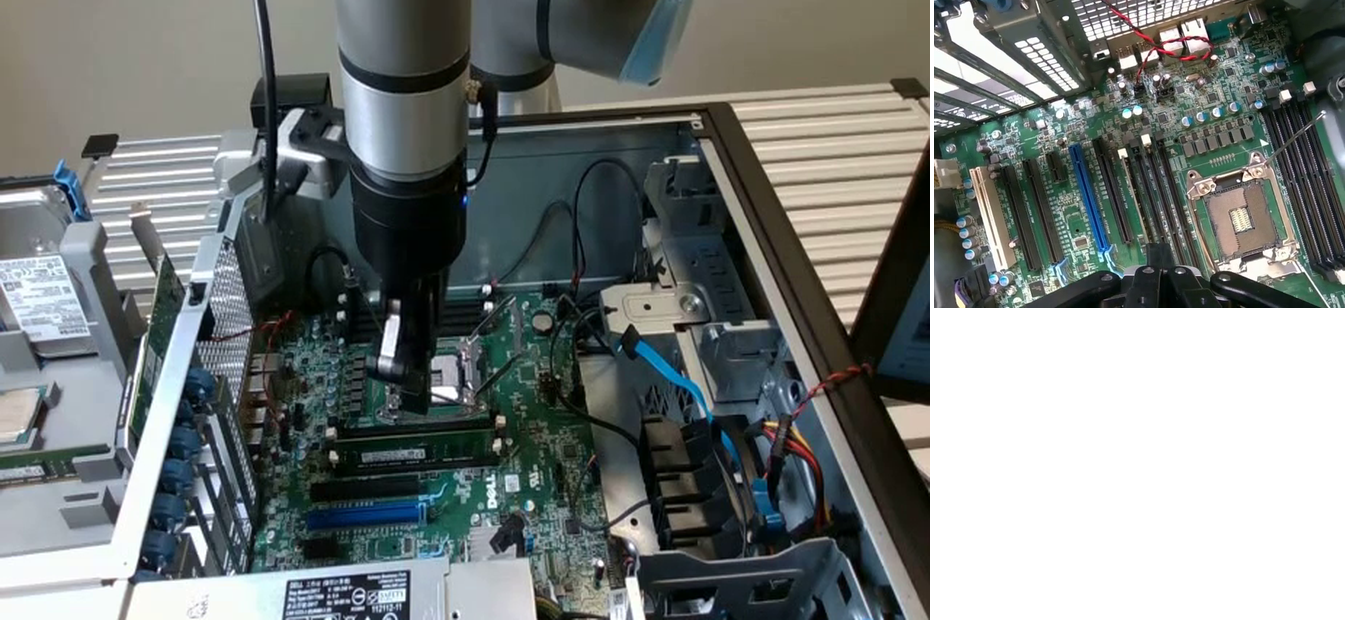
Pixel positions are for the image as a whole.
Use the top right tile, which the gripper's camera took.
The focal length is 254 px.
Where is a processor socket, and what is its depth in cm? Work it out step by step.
Pixel: (1243, 222)
Edges: (1195, 235), (1286, 209)
Size in pixels = √((1286 − 1195)² + (235 − 209)²) = 95 px
Physical size ≈ 8.0 cm
Depth = focal length × physical size ÷ size in pixels = 254 × 8.0 ÷ 95 = 21.4 cm
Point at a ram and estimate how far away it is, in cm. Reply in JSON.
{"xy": [1137, 204], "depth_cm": 21.0}
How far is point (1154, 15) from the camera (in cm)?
17.2
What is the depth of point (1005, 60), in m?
0.138
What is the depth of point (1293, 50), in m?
0.215
